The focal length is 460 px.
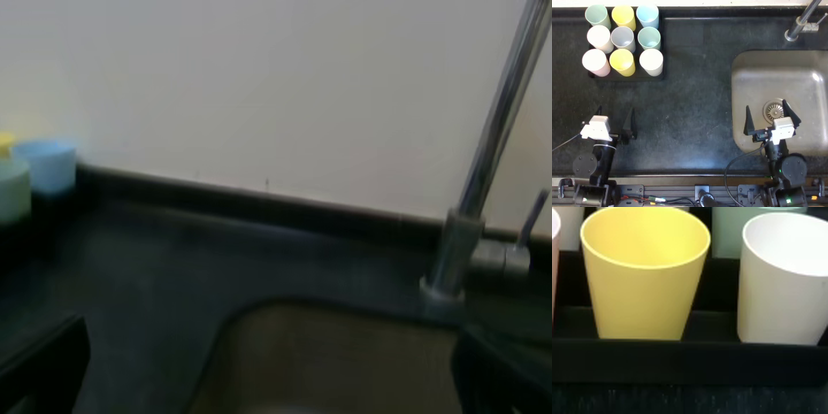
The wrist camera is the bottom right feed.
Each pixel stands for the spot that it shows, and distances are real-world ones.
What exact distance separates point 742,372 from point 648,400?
0.200 feet

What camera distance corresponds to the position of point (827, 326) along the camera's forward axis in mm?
303

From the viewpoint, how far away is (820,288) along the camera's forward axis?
26.2cm

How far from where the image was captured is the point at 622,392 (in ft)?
0.966

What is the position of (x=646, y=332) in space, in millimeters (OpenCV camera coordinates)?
(-27, 13, 284)

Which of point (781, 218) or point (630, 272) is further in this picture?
point (781, 218)

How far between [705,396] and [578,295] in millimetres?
122

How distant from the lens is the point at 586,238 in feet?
0.894

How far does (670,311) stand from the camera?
0.277 meters

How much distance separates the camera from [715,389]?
305 mm

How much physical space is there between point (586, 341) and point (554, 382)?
0.042 metres

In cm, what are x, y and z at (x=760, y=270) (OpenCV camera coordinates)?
(4.2, -2.4, 26.9)

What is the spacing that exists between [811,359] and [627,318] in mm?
118

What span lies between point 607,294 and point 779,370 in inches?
4.67

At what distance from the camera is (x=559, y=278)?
33.4cm

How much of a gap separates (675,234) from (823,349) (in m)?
0.119

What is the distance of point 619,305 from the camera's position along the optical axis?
0.270 meters

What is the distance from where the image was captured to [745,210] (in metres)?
0.334

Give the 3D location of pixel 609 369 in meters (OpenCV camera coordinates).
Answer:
(-0.049, 0.035, 0.285)

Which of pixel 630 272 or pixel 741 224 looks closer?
pixel 630 272
